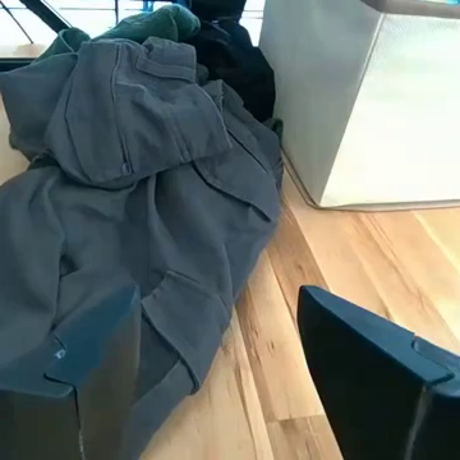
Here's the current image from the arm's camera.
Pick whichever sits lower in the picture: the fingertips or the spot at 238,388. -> The spot at 238,388.
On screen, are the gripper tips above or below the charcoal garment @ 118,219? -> Below.
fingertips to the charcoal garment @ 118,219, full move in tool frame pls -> Left 0.074 meters, down 0.066 meters, forward 0.262 meters.
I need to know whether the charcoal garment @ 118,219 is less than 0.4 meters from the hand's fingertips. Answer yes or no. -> Yes.
